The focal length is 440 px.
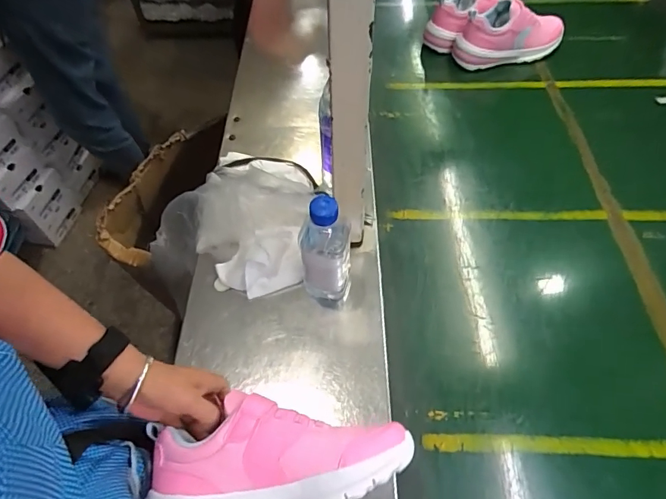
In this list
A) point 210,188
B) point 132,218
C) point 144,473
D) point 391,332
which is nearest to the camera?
point 144,473

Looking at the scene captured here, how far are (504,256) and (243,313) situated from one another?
1.262 feet

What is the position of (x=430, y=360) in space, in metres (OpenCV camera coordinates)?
(0.126, 0.146, 0.574)

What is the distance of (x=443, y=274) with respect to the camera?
0.64 meters

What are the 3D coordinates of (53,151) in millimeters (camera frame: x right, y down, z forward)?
(-952, -335, 1478)

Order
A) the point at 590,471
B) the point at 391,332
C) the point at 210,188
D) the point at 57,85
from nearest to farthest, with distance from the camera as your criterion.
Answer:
the point at 590,471, the point at 391,332, the point at 210,188, the point at 57,85

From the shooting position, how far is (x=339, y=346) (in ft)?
1.82

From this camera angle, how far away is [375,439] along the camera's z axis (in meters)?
0.40

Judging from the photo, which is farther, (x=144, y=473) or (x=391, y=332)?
(x=391, y=332)

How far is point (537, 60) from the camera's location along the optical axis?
0.93 metres

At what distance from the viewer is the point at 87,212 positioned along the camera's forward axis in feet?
5.26

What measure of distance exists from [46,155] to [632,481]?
1.69 meters

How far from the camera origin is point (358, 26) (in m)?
0.38

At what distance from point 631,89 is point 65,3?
1.24 meters

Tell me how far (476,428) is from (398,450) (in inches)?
6.75

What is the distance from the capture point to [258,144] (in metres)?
0.81

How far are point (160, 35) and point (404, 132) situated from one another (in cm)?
189.6

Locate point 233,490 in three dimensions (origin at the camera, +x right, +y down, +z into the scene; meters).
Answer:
(-0.088, 0.214, 0.387)

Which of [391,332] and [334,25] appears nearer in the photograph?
[334,25]

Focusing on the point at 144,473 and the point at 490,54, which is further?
the point at 490,54

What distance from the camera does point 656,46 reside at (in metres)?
1.13

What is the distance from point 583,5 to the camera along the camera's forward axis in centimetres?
109.3

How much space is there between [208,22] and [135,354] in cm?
216.4
